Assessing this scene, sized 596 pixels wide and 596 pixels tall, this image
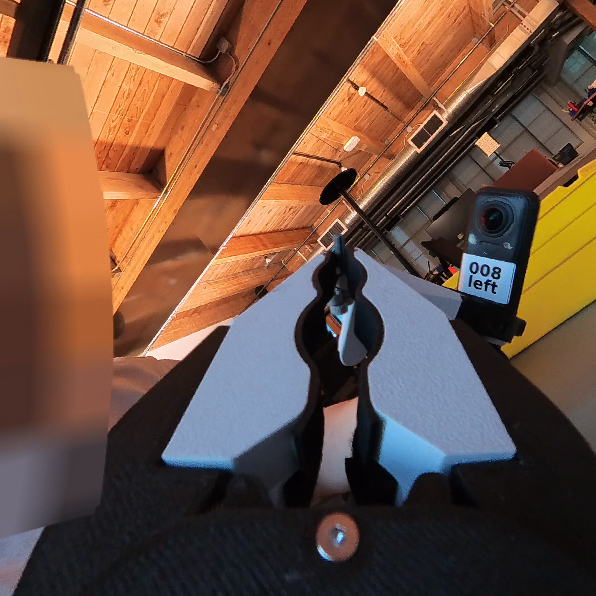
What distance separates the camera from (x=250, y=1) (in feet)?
9.60

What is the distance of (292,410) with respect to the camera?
0.243 ft

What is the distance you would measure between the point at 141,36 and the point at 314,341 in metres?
3.44

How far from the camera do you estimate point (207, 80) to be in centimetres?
300.4

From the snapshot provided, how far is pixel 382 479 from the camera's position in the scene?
288 mm

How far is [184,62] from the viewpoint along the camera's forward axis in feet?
9.63

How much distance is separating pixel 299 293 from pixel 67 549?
0.07 m

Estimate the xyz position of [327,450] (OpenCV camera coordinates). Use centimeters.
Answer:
(3.3, 15.1, 36.5)

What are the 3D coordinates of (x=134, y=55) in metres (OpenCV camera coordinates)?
(-1.052, -1.607, 2.502)

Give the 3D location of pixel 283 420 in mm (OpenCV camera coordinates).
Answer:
(-2, 23, 72)

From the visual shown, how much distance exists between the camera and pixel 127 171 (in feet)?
12.36

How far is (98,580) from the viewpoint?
51 millimetres

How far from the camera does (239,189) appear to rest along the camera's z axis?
3.64 metres

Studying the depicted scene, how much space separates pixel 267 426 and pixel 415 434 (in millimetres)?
28

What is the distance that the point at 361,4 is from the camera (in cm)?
269.6
